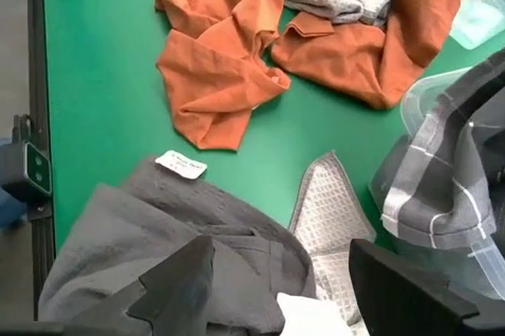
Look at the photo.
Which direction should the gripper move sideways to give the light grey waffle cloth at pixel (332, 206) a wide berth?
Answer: Left.
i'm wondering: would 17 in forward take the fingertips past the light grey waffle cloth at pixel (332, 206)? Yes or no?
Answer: Yes.
